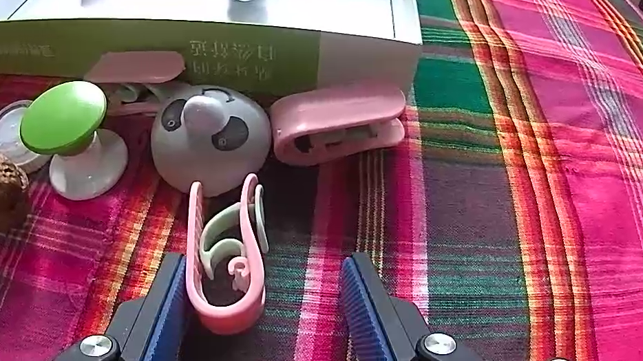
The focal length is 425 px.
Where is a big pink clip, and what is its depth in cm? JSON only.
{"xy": [339, 122], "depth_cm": 13.6}
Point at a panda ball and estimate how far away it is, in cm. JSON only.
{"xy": [211, 138], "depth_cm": 14.0}
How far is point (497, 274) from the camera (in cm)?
12.2
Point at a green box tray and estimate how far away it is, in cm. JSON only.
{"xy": [128, 47], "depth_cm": 16.4}
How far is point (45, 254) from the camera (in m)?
0.133
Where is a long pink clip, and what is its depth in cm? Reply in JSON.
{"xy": [228, 268], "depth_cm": 11.5}
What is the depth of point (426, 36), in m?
0.203
